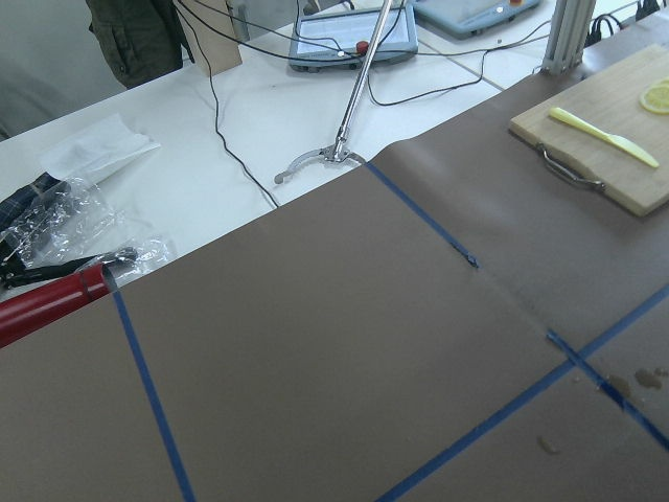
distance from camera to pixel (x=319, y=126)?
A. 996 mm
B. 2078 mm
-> A
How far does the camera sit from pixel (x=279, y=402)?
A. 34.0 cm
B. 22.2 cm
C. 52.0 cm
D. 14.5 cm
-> C
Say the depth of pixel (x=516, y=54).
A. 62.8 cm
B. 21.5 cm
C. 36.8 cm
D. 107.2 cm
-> D
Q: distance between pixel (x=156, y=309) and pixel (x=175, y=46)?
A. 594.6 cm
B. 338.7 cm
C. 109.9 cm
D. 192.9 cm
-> C
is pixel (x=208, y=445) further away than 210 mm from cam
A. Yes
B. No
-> A
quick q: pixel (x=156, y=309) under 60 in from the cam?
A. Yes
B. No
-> A
